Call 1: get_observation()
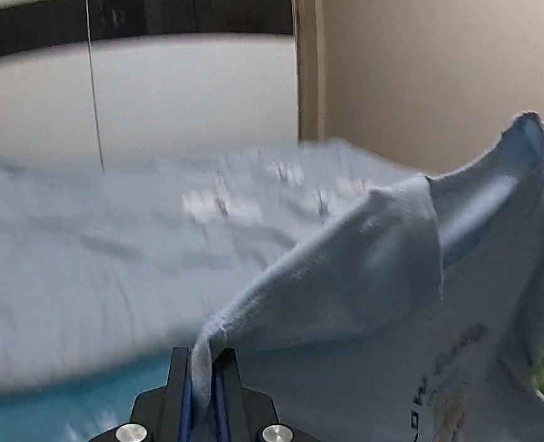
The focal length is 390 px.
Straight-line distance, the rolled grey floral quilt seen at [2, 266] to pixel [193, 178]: 0.7 m.
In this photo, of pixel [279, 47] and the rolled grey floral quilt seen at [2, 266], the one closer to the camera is the rolled grey floral quilt seen at [2, 266].
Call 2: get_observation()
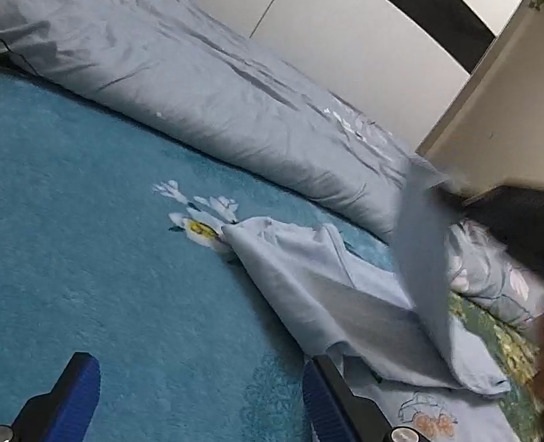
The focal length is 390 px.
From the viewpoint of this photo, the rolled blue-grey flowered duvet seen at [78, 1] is 0.4 m away.
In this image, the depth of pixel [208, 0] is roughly 1.5 m.
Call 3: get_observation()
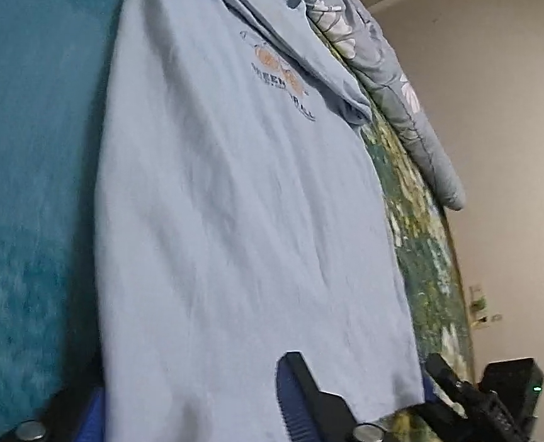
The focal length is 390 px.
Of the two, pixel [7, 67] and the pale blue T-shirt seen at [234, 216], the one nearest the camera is pixel [7, 67].
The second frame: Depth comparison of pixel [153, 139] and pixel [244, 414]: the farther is pixel [153, 139].
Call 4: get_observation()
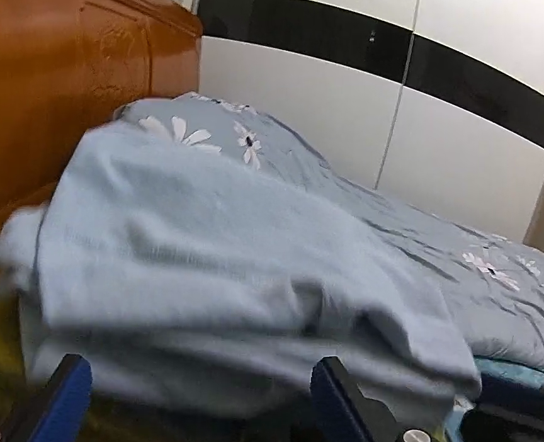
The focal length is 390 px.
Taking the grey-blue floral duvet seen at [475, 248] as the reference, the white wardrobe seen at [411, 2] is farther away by 0.3 m.
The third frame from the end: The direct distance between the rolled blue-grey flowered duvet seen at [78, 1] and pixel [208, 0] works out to 1.3 m.
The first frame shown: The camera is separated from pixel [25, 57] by 1.3 m.
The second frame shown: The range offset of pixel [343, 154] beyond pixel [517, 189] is 0.4 m.
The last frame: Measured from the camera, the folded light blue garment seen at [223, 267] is 0.2 m away.
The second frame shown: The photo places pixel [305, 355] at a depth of 0.3 m.
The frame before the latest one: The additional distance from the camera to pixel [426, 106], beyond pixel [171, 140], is 2.4 m.
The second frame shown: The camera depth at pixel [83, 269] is 0.2 m.
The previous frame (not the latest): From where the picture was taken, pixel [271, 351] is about 0.2 m away.
